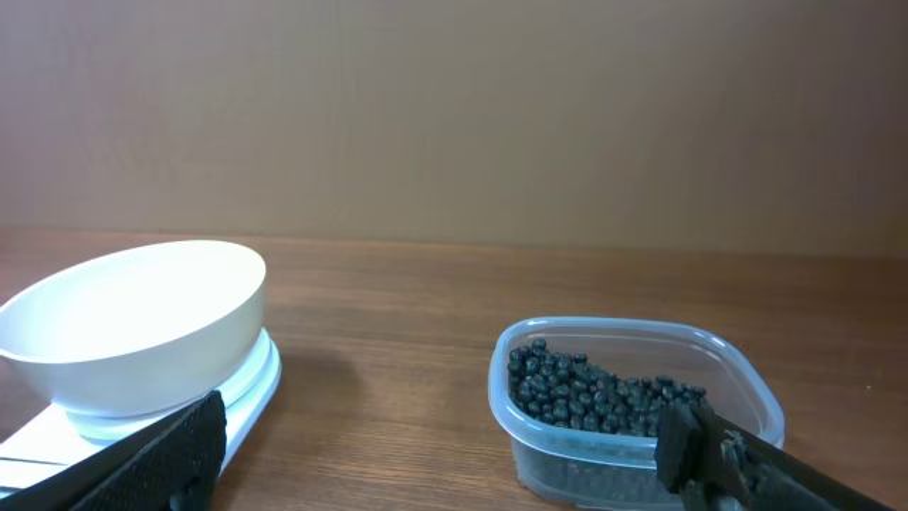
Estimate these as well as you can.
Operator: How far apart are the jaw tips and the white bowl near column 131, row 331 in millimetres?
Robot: 381 millimetres
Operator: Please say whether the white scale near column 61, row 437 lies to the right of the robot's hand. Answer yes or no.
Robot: No
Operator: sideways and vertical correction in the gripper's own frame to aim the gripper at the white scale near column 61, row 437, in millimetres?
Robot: 260 millimetres left / 166 millimetres down
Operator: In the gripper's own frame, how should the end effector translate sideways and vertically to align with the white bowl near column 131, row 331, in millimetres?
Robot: 261 millimetres left / 140 millimetres down
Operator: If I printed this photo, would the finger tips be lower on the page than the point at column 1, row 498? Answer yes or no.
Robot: No
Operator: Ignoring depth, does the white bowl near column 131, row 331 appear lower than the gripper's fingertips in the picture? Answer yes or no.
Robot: No
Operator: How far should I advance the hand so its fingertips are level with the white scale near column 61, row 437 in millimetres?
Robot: 152 millimetres
